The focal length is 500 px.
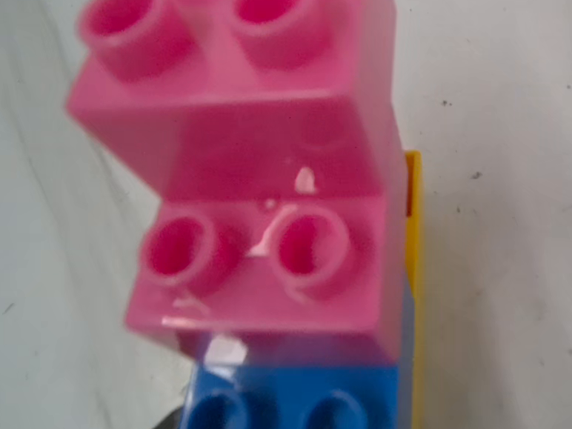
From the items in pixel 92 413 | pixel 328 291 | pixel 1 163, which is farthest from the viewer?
pixel 1 163

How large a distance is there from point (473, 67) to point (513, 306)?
6.7 centimetres

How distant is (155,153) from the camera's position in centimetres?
6.5

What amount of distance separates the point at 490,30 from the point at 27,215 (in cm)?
14.1

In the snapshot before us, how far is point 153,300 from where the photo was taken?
0.07 meters

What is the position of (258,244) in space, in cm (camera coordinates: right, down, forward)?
(-0.3, 0.3, 6.8)

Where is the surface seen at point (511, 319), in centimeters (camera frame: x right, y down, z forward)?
(5.0, 2.2, 10.6)

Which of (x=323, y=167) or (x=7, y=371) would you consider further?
(x=7, y=371)

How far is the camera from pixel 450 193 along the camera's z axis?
123 mm

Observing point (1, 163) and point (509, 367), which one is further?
point (1, 163)

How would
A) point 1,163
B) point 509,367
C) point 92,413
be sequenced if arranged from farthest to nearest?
1. point 1,163
2. point 92,413
3. point 509,367

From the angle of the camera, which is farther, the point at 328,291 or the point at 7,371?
the point at 7,371

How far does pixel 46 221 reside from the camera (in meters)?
0.16

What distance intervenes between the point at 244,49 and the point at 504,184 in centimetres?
8.8

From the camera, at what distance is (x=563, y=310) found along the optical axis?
10.3 centimetres

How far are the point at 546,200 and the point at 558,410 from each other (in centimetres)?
4.5

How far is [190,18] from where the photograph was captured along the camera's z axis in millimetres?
62

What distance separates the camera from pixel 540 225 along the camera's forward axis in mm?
112

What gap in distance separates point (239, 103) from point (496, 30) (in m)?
0.12

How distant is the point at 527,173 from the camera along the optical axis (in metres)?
0.12

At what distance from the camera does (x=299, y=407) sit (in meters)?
0.08

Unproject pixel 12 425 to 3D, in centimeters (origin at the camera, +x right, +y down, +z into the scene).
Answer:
(-5.6, 4.2, 13.6)

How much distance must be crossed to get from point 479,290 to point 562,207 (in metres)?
0.03
